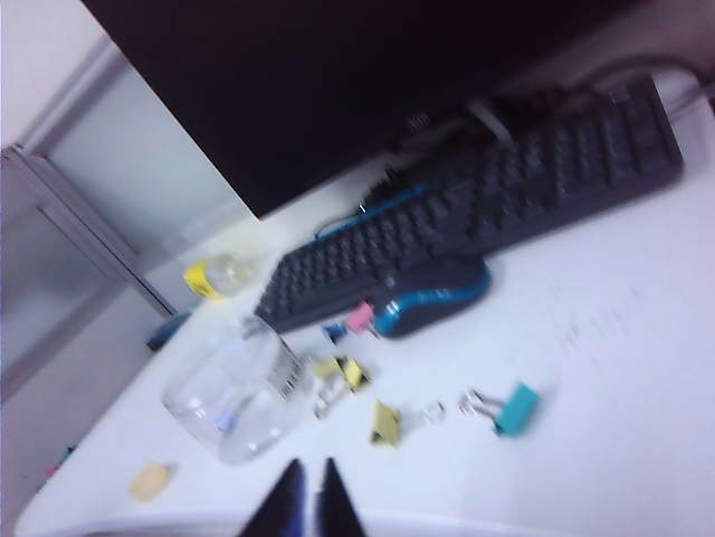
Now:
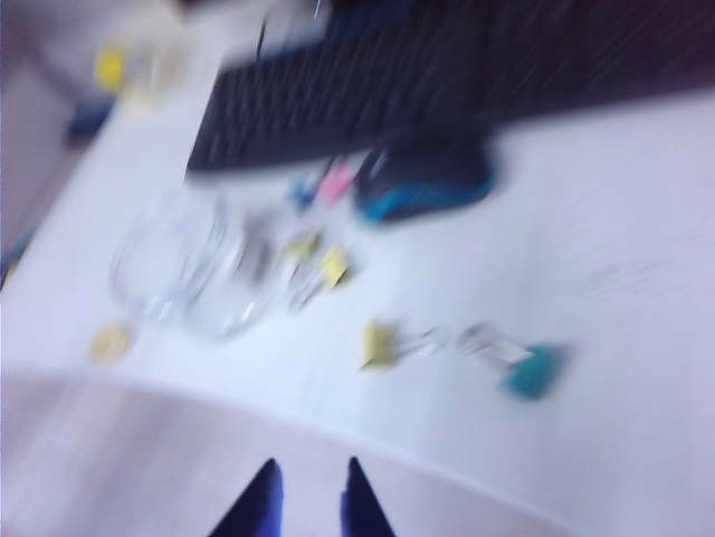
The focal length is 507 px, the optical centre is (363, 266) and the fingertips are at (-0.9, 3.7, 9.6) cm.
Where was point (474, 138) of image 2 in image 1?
[472, 257]
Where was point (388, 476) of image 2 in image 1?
out of view
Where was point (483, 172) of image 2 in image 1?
[476, 276]
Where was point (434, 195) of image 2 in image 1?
[434, 298]
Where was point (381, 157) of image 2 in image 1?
[394, 278]
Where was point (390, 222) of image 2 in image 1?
[405, 332]
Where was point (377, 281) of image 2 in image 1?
[391, 377]
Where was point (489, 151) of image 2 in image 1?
[484, 264]
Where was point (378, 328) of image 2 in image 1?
[384, 406]
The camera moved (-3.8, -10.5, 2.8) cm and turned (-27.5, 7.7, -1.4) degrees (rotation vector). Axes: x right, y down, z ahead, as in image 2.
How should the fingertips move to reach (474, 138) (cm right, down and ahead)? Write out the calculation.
In image 1: (472, 257)
Lens distortion: small
Corrected for the turn = (472, 257) rotated by (27.5, -7.7, 1.4) degrees = (414, -4)
Disparity in y = -4 - 138 = -142 px
Pixels from centre = -4 - 266 = -270 px
Depth = (focal length × move down - pixels from centre × move ahead) / disparity = (507 × (-10.5) - (-270) × 2.8) / (-142) = (-5323.5 - (-756)) / (-142) = -4567.5 / (-142) = 32.2 cm
Right of the camera = (x - centre x) × depth / focal length = (474 - 363) × 32.2 / 507 = 7.0 cm
Down from the camera = (y - centre y) × depth / focal length = (138 - 266) × 32.2 / 507 = -8.1 cm
Offset = (right, down, depth) - fingertips = (7.0, -8.1, 32.2) - (-0.9, 3.7, 9.6) = (7.9, -11.8, 22.6) cm
Would the fingertips close on that exact spot? no
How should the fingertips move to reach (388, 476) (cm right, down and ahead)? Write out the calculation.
In image 1: out of view, so can't triangulate
Depth ≈ 31.5 cm
Right of the camera ≈ 1.5 cm
Down from the camera ≈ 12.9 cm
Offset = (right, down, depth) - fingertips = (1.5, 12.9, 31.5) - (-0.9, 3.7, 9.6) = (2.4, 9.2, 21.9) cm
Would the fingertips close on that exact spot? no
